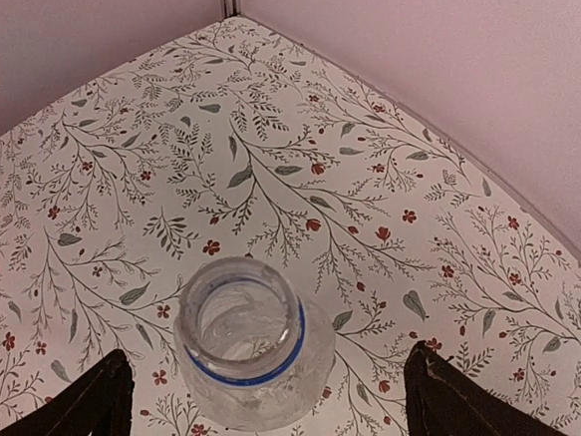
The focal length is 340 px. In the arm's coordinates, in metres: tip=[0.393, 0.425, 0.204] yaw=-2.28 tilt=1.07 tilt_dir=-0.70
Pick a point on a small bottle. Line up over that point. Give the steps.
Small bottle: at (252, 385)
Where the gripper would land: (268, 368)
Offset right in the picture ≈ -0.003 m
Offset up in the picture ≈ -0.007 m
Picture right, in the arm's axes = (cos(yaw), sin(yaw)) = (cos(-2.28), sin(-2.28)) = (-0.651, -0.759)
Picture up, in the arm's axes = (-sin(yaw), cos(yaw)) = (0.759, -0.651)
Move = offset right × picture right + offset up × picture up = -0.003 × (-0.651, -0.759) + (-0.007) × (0.759, -0.651) = (-0.003, 0.007) m
New position = tip + move = (0.393, 0.425) + (-0.003, 0.007) = (0.390, 0.432) m
Distance to move = √((-0.003)² + 0.007²) = 0.008 m
Lined up to begin with (within 0.02 m)? 0.008 < 0.02, so yes
